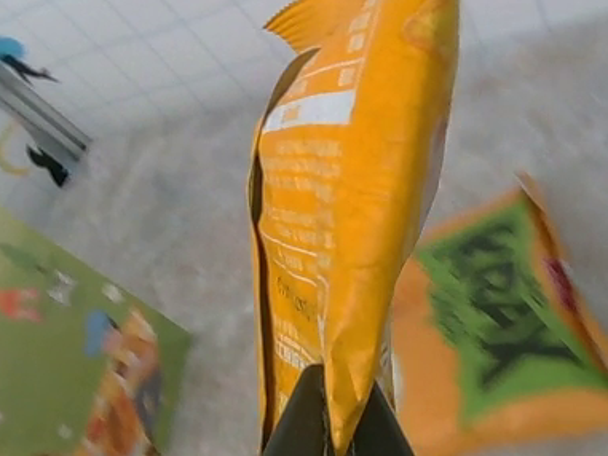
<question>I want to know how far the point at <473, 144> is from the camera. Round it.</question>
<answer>45 cm</answer>
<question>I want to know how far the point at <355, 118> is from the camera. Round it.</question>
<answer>8 cm</answer>
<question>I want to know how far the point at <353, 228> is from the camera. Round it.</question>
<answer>8 cm</answer>
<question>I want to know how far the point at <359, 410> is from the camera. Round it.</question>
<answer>8 cm</answer>
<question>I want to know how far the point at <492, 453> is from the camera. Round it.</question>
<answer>33 cm</answer>
